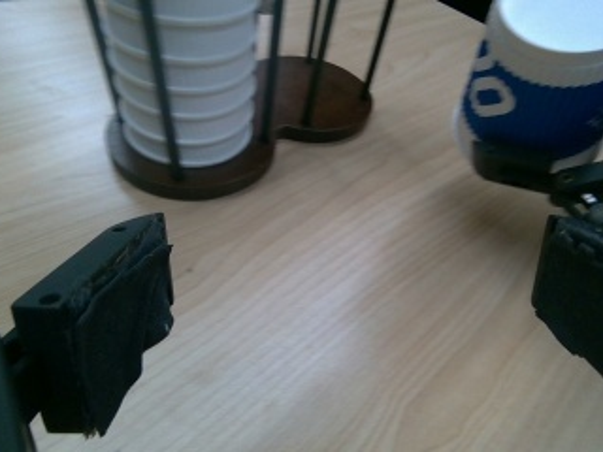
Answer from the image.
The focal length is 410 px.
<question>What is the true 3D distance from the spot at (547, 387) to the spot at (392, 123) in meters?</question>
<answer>Roughly 0.215 m.</answer>
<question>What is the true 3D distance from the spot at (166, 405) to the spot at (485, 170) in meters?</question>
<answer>Roughly 0.187 m.</answer>
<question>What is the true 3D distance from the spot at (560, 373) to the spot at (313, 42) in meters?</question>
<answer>Roughly 0.291 m.</answer>
